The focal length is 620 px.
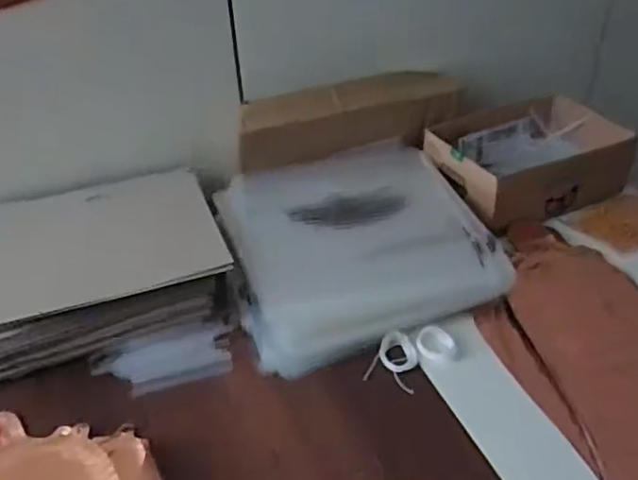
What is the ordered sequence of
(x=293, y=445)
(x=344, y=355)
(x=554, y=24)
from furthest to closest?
(x=554, y=24) > (x=344, y=355) > (x=293, y=445)

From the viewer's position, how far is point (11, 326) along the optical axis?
1.606 ft

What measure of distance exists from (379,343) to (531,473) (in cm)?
15.2

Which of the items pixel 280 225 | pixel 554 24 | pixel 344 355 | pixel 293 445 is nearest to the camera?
pixel 293 445

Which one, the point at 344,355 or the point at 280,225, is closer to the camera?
the point at 344,355

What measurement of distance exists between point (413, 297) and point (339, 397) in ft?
0.366

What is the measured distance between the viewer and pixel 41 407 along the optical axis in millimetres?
477

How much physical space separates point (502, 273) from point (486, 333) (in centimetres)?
5.4

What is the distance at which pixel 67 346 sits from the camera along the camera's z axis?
0.505m

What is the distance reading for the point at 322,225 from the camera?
23.14 inches

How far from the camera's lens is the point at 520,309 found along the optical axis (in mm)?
535

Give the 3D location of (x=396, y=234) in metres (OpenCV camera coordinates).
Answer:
(0.072, -0.005, 0.577)

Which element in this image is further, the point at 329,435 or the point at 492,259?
the point at 492,259

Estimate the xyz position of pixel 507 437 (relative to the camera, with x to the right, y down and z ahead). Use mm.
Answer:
(135, 141, 445)

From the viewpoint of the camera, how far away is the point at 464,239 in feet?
1.850

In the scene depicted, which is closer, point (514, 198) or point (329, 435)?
point (329, 435)

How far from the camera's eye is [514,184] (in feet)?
2.067

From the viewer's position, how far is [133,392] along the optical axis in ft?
1.594

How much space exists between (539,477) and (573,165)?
1.094 feet

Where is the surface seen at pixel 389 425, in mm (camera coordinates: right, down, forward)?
(52, 136, 458)

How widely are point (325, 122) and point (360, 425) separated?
314 mm

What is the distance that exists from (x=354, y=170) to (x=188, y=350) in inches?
10.18

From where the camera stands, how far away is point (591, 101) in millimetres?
784
